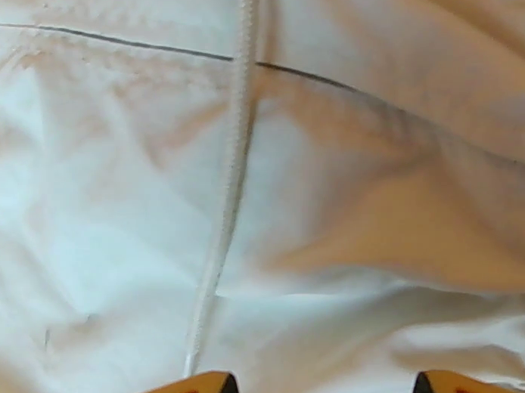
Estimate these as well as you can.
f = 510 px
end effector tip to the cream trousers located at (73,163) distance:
0.119 metres.
